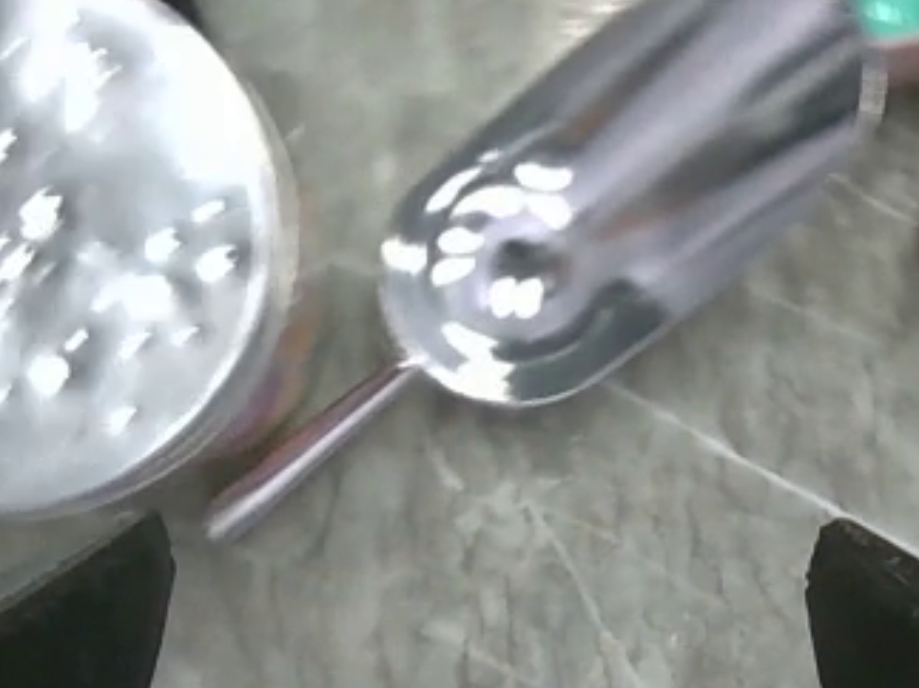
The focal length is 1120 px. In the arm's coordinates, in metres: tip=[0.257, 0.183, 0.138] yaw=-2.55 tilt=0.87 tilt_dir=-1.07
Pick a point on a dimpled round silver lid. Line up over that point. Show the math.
Dimpled round silver lid: at (1, 200)
Going straight down, the gripper lands at: (451, 477)
Gap right in the image ≈ -0.072 m
Gap up in the image ≈ 0.049 m
Image right, in the arm's axes = (cos(yaw), sin(yaw)) = (cos(-2.55), sin(-2.55)) = (-0.830, -0.558)
Image up, in the arm's axes = (-sin(yaw), cos(yaw)) = (0.558, -0.830)
Move = gap right · image right + gap up · image up = -0.072 · (-0.830, -0.558) + 0.049 · (0.558, -0.830) = (0.087, 0.000) m
Target = tip + move = (0.257, 0.183) + (0.087, 0.000) = (0.344, 0.183) m
Distance to move = √(0.087² + 0.000²) = 0.087 m
Lined up before moving (within 0.02 m)? 0.087 ≥ 0.02, so no
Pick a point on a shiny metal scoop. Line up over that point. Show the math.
Shiny metal scoop: at (627, 186)
Going straight down, the gripper lands at: (451, 477)
Gap right in the image ≈ 0.035 m
Gap up in the image ≈ 0.063 m
Image right, in the arm's axes = (cos(yaw), sin(yaw)) = (cos(-2.55), sin(-2.55)) = (-0.830, -0.558)
Image up, in the arm's axes = (-sin(yaw), cos(yaw)) = (0.558, -0.830)
Move = gap right · image right + gap up · image up = 0.035 · (-0.830, -0.558) + 0.063 · (0.558, -0.830) = (0.006, -0.072) m
Target = tip + move = (0.257, 0.183) + (0.006, -0.072) = (0.263, 0.111) m
Distance to move = √(0.006² + (-0.072)²) = 0.072 m
Lined up before moving (within 0.02 m)? 0.072 ≥ 0.02, so no
